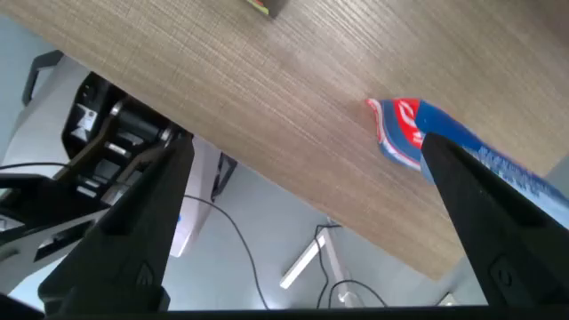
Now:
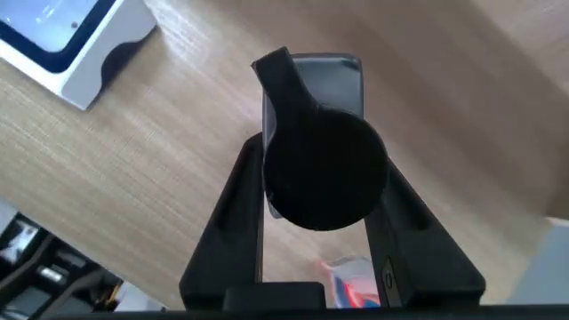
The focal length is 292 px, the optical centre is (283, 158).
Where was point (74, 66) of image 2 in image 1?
out of view
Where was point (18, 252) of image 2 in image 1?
[86, 131]
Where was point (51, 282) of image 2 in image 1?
[118, 155]
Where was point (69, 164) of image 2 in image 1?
out of view
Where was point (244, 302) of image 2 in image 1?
on the gripper
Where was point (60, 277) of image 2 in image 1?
[125, 151]
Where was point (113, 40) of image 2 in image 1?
out of view
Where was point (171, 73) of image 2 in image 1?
out of view
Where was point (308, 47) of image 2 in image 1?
out of view
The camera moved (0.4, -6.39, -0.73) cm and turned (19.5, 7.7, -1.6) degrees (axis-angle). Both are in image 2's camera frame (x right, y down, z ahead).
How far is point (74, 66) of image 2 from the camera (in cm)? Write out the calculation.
Match in image 1: out of view, so can't triangulate
Depth: about 21.9 cm
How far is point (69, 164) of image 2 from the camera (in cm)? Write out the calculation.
Match in image 1: out of view, so can't triangulate
Depth: about 27.2 cm
